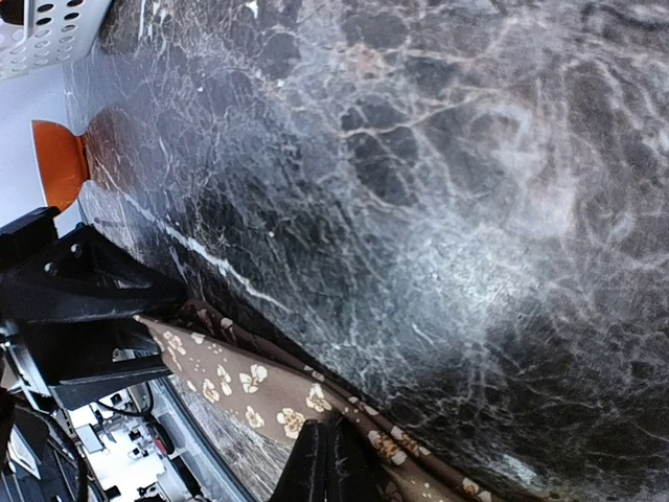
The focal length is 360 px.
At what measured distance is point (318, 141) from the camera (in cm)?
6.8

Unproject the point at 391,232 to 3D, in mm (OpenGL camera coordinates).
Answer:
(12, 3, -63)

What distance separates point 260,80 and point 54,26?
0.532 feet

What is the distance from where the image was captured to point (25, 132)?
0.409 meters

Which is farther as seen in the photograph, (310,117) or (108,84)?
(108,84)

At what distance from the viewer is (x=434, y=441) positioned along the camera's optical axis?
0.234ft

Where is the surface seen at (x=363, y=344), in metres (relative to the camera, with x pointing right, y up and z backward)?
(0.009, -0.021, -0.079)

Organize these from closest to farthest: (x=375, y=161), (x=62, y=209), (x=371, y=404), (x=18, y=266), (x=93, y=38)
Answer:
(x=375, y=161), (x=371, y=404), (x=18, y=266), (x=93, y=38), (x=62, y=209)

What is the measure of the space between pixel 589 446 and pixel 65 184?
426 mm

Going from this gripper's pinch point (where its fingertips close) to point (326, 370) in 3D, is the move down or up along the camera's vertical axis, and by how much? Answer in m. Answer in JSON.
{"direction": "up", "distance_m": 0.020}

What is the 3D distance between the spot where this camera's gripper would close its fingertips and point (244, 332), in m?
0.046

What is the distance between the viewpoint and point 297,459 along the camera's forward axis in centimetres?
7.0

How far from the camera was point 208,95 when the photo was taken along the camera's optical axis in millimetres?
93

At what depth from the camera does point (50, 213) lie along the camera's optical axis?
0.498 feet

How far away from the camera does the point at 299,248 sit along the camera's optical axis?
84 mm

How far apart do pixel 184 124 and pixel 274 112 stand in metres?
0.053

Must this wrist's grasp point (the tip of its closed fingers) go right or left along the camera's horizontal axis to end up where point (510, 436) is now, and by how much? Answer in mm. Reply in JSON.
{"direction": "right", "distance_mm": 35}

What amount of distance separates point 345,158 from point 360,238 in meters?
0.016

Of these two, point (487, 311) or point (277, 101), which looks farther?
point (277, 101)

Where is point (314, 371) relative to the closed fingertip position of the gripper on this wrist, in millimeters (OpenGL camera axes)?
(-3, 19, -2)

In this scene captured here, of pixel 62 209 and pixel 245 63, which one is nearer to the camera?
pixel 245 63

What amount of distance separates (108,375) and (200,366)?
0.199 feet

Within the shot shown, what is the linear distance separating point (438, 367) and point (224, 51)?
0.091m

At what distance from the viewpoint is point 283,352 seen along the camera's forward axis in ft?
0.343

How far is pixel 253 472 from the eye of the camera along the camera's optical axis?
20.9 cm

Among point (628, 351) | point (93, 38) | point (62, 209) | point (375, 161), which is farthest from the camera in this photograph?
point (62, 209)

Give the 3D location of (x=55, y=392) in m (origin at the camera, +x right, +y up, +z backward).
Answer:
(-0.131, -0.069, -0.131)
